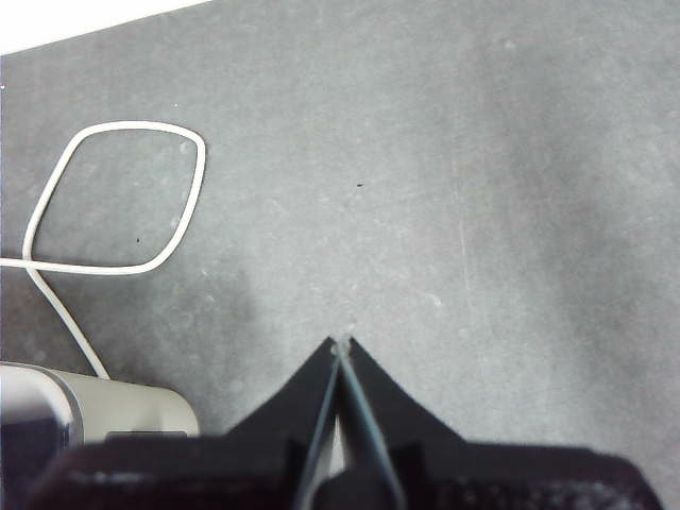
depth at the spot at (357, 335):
0.416m.
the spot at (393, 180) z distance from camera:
0.461m.
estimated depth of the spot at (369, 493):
0.083m.
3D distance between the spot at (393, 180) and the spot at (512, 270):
0.138m.
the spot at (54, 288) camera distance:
0.465m.
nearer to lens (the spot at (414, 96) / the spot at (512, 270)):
The spot at (512, 270).
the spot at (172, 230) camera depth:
0.471m.
